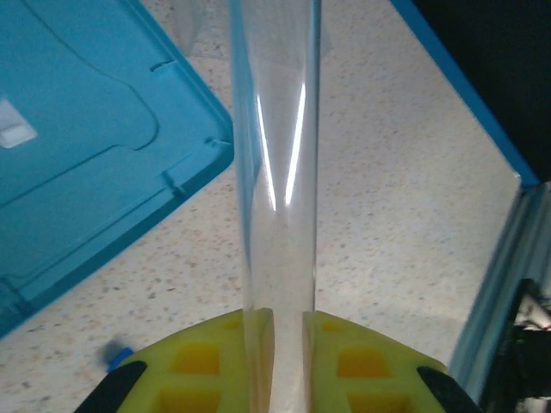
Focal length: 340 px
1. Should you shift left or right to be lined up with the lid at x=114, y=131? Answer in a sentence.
Horizontally, the lid at x=114, y=131 is offset from the gripper to the left.
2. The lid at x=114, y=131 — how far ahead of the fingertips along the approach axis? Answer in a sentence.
Depth-wise, along the approach, the lid at x=114, y=131 lies in front of the fingers by 14.9 cm.
